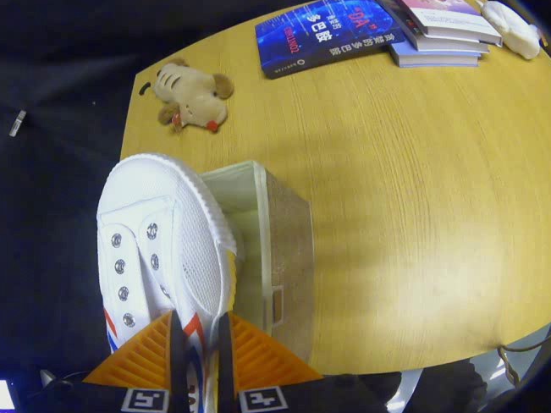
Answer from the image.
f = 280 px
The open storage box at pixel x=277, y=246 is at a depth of twenty-three centimetres.
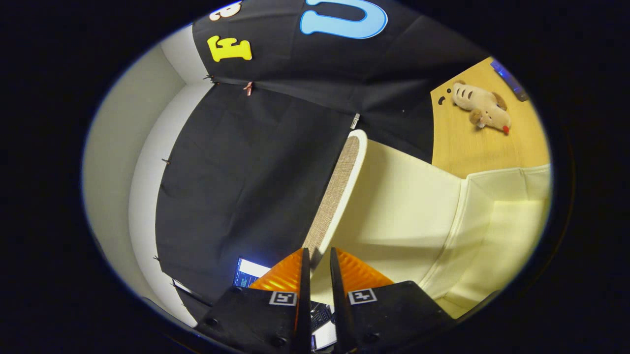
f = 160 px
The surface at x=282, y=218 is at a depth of seventy-nine centimetres.
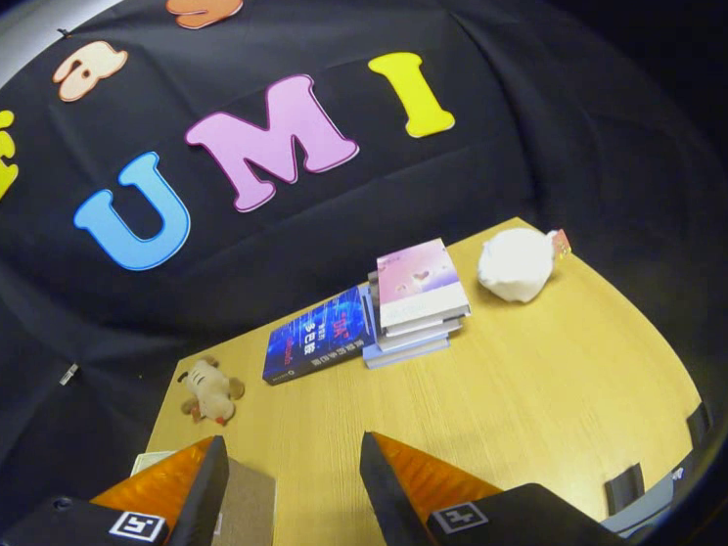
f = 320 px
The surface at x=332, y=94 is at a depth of sixty-nine centimetres.
